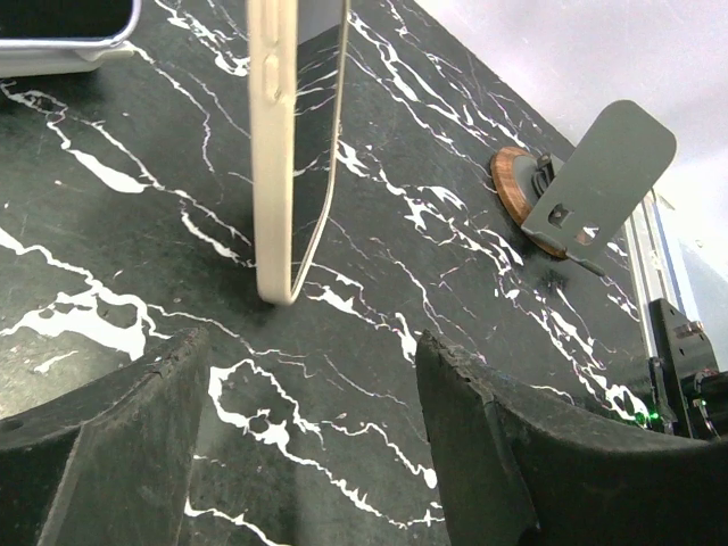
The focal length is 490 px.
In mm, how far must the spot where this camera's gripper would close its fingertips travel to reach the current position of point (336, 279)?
69

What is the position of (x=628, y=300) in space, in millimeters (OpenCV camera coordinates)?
(203, 22, 395)

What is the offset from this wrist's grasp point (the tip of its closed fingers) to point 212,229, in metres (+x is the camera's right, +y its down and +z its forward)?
(-0.043, -0.036, 0.039)

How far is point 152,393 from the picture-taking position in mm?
94

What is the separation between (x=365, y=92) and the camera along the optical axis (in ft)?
1.00

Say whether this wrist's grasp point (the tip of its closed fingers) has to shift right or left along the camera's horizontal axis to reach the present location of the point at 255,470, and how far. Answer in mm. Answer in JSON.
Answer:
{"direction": "left", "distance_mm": 19}

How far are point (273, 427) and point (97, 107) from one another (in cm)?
13.7

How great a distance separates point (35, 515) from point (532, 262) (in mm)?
316

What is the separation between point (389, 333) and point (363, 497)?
0.233ft

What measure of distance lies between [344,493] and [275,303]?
7.0cm

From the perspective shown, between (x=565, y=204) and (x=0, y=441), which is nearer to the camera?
(x=0, y=441)

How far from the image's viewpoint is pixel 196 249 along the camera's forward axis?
0.18 meters

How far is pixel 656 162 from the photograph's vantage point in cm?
33.3

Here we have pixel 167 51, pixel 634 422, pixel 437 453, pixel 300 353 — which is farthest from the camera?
pixel 634 422

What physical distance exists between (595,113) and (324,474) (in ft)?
1.56

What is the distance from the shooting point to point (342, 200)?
24.4 centimetres

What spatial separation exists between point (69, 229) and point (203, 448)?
3.26 inches

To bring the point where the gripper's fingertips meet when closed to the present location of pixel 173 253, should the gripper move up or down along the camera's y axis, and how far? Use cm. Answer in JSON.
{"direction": "up", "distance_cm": 2.6}

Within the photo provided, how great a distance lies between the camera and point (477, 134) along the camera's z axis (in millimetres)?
373

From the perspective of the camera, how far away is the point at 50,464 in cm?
5.7

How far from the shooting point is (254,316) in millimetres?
180

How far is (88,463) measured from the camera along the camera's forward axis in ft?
0.22

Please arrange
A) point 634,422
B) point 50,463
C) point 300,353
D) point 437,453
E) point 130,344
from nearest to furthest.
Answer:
point 50,463 → point 437,453 → point 130,344 → point 300,353 → point 634,422

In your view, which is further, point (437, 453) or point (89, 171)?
point (89, 171)

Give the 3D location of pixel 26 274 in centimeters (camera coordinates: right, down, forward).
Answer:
(-10.1, 0.0, 13.7)

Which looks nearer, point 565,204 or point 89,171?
point 89,171

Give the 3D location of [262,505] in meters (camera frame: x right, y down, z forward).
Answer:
(-0.032, 0.072, 0.150)
